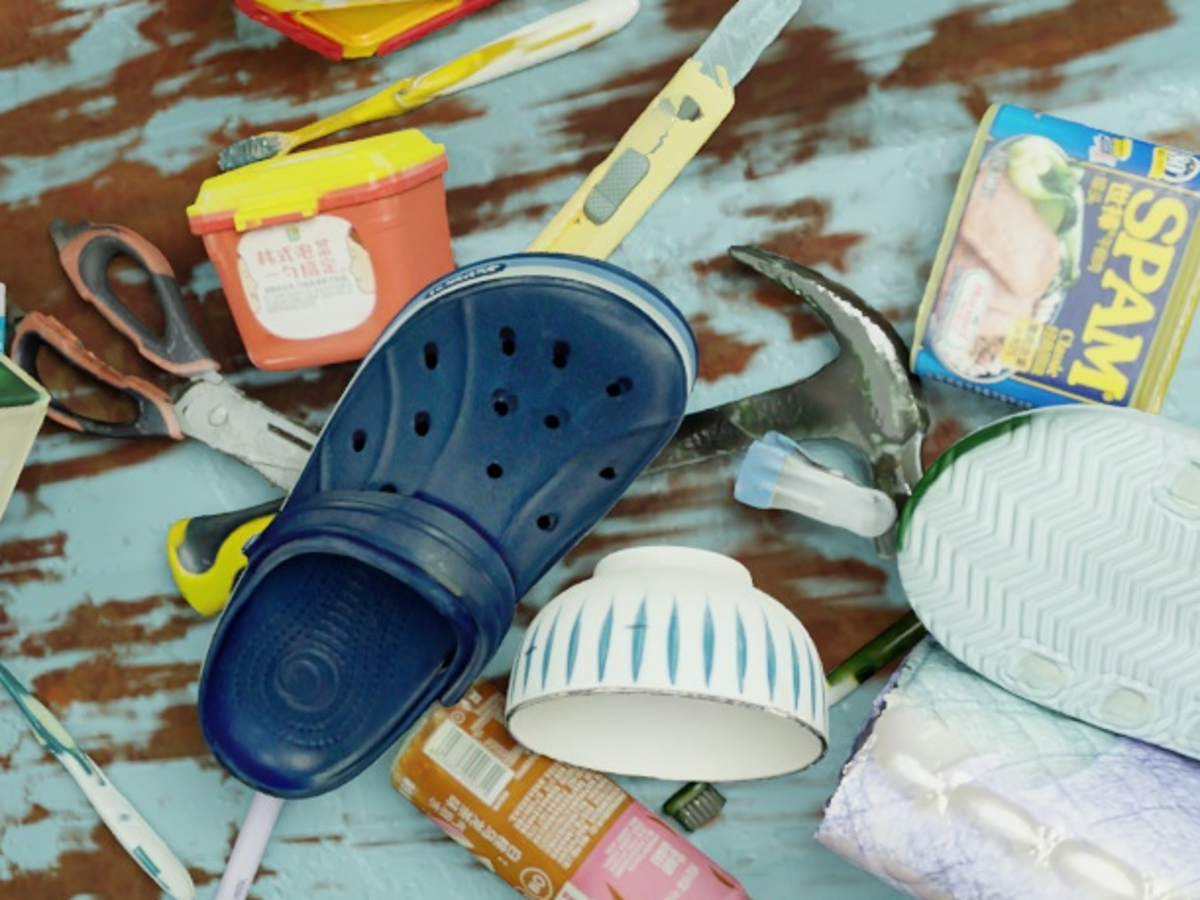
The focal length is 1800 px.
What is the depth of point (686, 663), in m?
0.627
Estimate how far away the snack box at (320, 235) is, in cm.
70.4
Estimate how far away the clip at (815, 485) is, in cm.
64.3
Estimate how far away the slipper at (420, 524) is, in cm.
65.5
